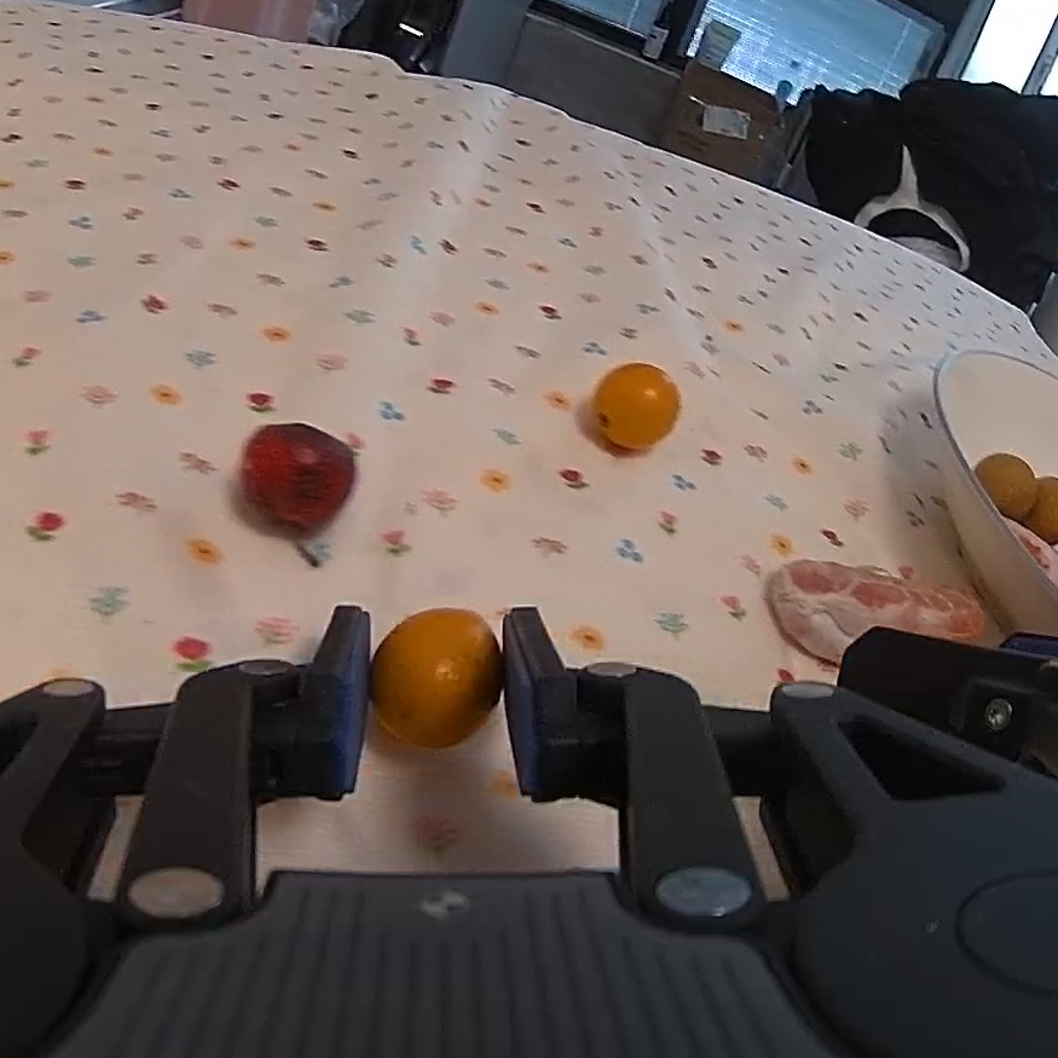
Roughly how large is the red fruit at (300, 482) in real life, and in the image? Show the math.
Physical span ≈ 2.5 cm
Opposite edges: (240, 452), (345, 505)
Span in pixels = √((345 − 240)² + (505 − 452)²) = 118 px
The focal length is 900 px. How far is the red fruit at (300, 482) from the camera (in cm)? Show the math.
Depth = focal length × physical span / span in pixels = 900 × 2.5 / 118 = 19.1 cm
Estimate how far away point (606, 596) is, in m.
0.21
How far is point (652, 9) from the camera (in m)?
2.59
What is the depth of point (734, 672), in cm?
20.3
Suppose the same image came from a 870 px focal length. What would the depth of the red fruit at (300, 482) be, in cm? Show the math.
Depth = focal length × physical span / span in pixels = 870 × 2.5 / 118 = 18.4 cm
